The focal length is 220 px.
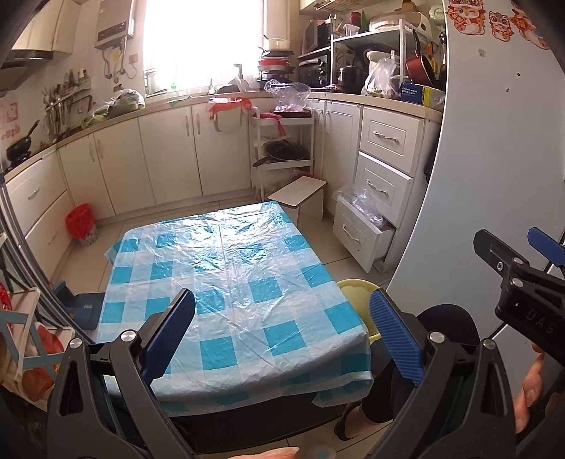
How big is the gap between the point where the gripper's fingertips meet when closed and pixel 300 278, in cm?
31.2

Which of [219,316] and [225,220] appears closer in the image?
[219,316]

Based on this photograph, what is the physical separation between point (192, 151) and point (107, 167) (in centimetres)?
65.5

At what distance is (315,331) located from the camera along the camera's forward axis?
1.083 feet

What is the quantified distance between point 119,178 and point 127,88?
0.867 meters

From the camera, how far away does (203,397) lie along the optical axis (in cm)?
23.6

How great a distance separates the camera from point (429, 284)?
0.514 metres

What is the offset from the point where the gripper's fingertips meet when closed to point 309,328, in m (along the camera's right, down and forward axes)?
(0.047, 0.131, 0.204)

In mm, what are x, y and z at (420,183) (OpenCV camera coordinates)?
(524, -175, 683)

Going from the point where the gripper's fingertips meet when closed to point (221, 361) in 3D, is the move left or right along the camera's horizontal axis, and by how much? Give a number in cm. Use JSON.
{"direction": "left", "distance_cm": 9.2}

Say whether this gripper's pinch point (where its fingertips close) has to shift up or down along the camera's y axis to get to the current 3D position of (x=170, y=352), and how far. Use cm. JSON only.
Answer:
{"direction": "down", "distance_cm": 2.0}

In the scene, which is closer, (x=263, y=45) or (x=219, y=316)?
(x=219, y=316)

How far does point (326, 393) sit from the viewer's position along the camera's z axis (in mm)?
378

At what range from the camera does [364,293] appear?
0.647 metres

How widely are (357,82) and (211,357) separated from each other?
1447 millimetres

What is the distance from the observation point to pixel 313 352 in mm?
296

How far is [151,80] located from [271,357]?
2.164 metres

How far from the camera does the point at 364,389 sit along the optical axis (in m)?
0.295

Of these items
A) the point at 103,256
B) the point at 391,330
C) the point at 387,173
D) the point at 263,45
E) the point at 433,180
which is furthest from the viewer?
the point at 263,45

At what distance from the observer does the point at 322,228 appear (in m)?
1.319

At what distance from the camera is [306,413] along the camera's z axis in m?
0.437

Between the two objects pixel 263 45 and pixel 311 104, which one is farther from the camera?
pixel 263 45

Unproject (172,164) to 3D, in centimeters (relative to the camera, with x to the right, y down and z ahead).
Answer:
(-73.9, -44.3, 131.0)

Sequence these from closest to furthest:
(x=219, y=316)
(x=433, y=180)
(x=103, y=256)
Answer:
(x=219, y=316)
(x=433, y=180)
(x=103, y=256)

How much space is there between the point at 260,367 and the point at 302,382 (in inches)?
3.78

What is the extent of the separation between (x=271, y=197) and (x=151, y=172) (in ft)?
2.964

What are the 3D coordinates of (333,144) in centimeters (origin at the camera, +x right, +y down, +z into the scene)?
(28.9, -46.6, 111.1)
